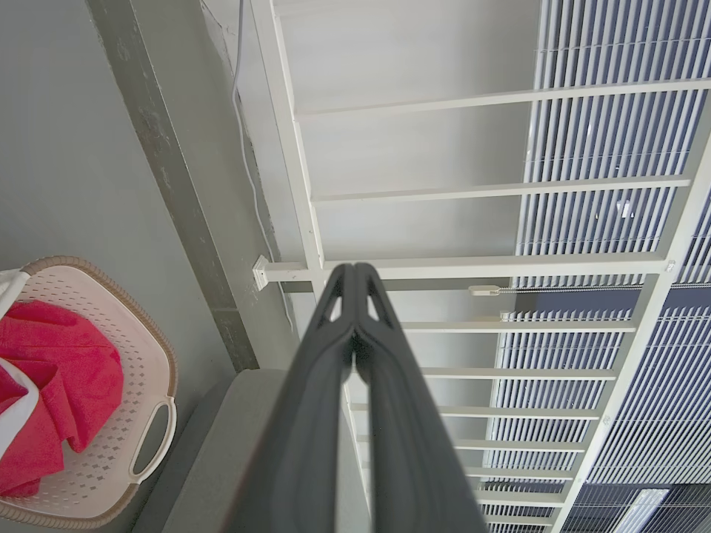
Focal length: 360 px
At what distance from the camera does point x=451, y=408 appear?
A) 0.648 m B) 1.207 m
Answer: B
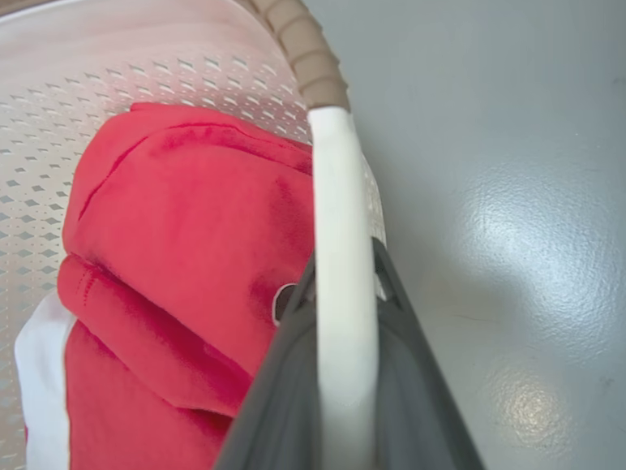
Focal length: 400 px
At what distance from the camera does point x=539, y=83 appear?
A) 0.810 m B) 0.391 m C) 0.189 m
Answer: C
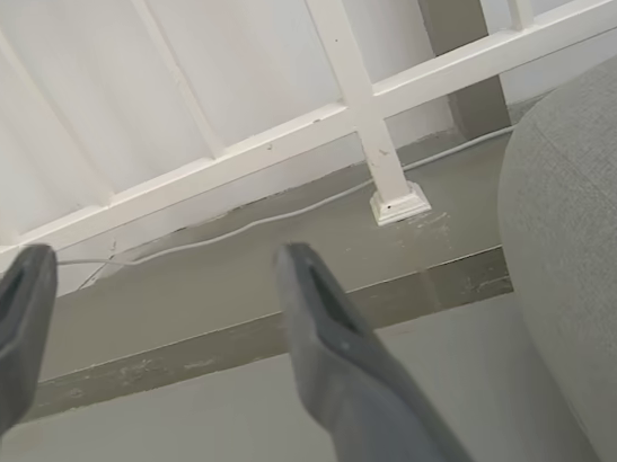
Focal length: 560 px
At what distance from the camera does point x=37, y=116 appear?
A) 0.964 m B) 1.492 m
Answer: A
